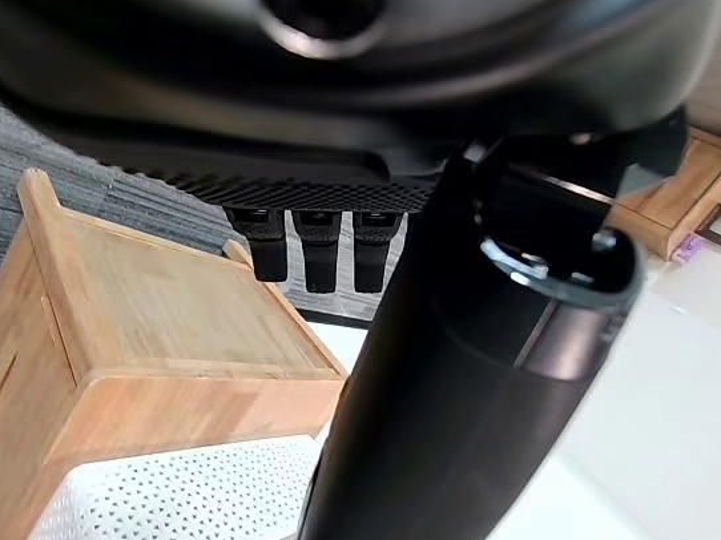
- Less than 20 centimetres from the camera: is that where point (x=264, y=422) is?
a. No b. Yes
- a. No
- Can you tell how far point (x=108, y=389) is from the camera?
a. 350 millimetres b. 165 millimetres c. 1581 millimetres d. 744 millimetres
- a. 350 millimetres
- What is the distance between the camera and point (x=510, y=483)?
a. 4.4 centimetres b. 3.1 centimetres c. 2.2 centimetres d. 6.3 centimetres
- d. 6.3 centimetres
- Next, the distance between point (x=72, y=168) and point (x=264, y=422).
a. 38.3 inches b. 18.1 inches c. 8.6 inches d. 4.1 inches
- b. 18.1 inches
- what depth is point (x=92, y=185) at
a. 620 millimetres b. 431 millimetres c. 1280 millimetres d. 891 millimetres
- a. 620 millimetres
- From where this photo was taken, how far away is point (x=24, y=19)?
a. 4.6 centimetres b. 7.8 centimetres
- a. 4.6 centimetres
